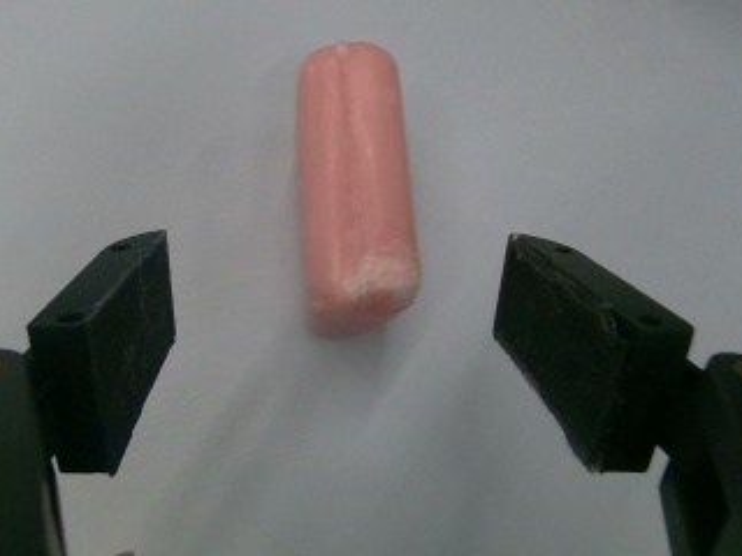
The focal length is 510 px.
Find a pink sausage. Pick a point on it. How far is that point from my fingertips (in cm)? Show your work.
Where the fingertips would meet: pixel (326, 256), depth ≈ 10.8 cm
Pink sausage: pixel (360, 235), depth ≈ 12.7 cm
Forward = object depth − fingertip depth = 12.7 − 10.8 = 1.9 cm
Right of the fingertips ≈ 1.0 cm
Down from the fingertips ≈ -0.6 cm
Distance = √(forward² + right² + down²) = √(1.9² + 1.0² + (-0.6)²) = 2.2 cm
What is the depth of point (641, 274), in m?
0.183
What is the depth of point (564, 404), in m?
0.086
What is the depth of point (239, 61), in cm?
20.1
